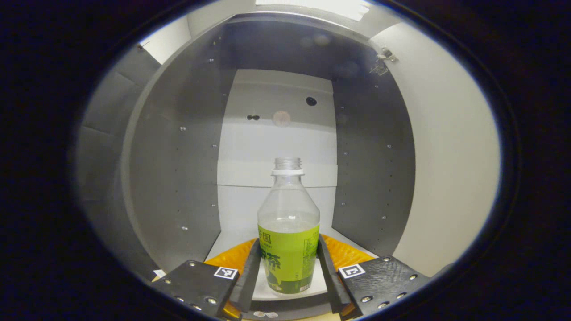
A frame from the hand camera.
**For this image, determine the depth of point <286, 139>.**
It's 43.0 centimeters away.

**For this image, determine the depth of point <315, 151>.**
It's 44.6 centimeters away.

**For this image, determine the depth of point <325, 114>.**
It's 47.1 centimeters away.

**For this image, determine the depth of point <374, 187>.**
It's 27.4 centimeters away.

